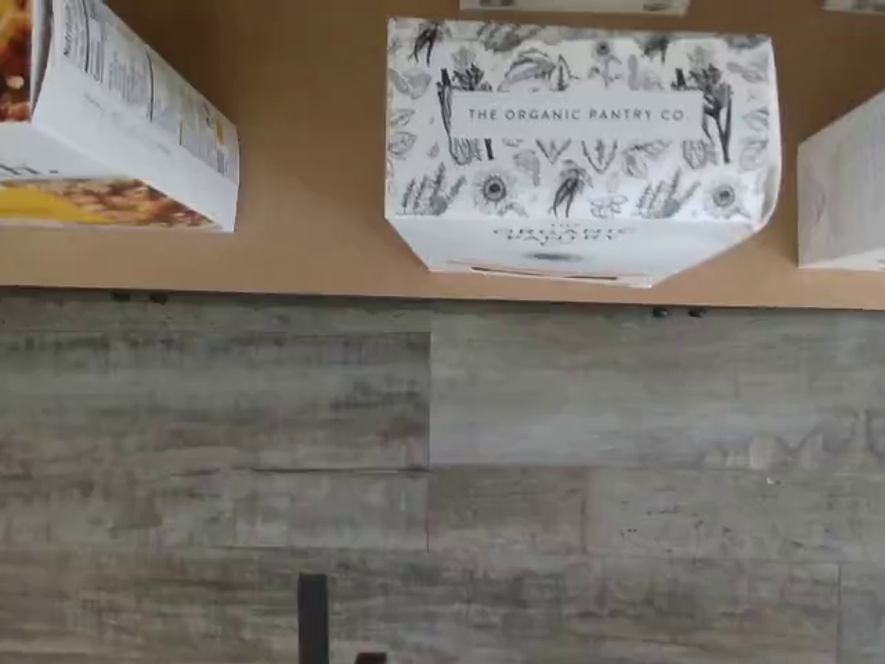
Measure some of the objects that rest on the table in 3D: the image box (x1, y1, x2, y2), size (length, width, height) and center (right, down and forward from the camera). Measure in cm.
1. white box: [386, 18, 781, 286]; [12.3, 6.5, 19.1]; [4.7, -5.7, 34.9] cm

